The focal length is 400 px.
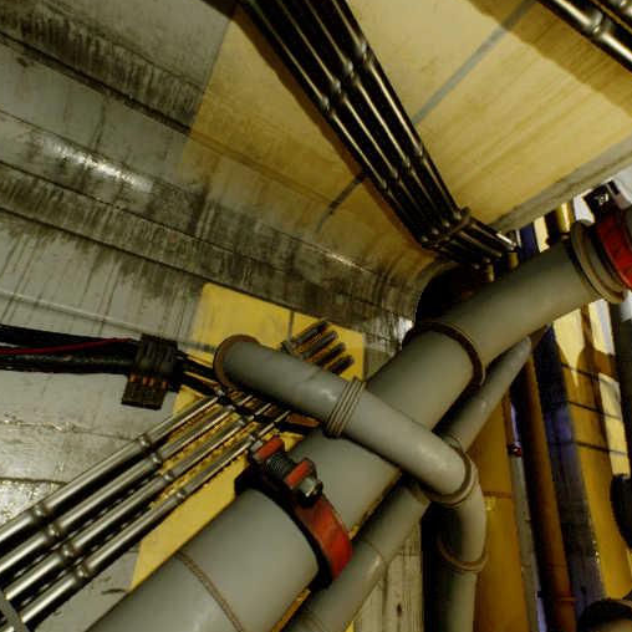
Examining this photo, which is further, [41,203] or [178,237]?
[178,237]

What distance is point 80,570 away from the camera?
5.94 ft

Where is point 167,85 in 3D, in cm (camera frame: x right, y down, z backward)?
(-80, -125, -224)

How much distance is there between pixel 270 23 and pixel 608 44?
4.84ft

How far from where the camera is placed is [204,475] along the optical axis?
2.19m

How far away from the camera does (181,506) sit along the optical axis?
2.16 metres

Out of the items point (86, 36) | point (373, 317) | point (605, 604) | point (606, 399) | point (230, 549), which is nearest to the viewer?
point (230, 549)

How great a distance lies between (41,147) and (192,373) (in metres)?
1.56

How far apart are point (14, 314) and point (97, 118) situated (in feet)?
3.98

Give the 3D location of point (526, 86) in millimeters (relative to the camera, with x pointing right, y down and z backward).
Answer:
(1094, -1183, -2004)

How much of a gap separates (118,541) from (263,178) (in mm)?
2235

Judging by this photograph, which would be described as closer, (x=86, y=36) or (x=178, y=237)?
(x=86, y=36)

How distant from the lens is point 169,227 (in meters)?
2.70

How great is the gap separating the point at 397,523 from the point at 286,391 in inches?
43.9

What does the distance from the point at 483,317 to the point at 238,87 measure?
213cm

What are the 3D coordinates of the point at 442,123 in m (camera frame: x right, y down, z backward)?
(0.73, -1.10, -2.25)

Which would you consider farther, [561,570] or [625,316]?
[625,316]

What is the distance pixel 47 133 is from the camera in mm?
2424

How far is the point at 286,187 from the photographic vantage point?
281 cm

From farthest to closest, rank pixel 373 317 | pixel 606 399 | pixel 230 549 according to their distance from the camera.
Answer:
pixel 606 399, pixel 373 317, pixel 230 549

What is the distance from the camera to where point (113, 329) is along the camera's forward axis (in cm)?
231

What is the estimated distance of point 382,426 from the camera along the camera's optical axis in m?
1.88

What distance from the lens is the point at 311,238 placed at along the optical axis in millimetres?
3121
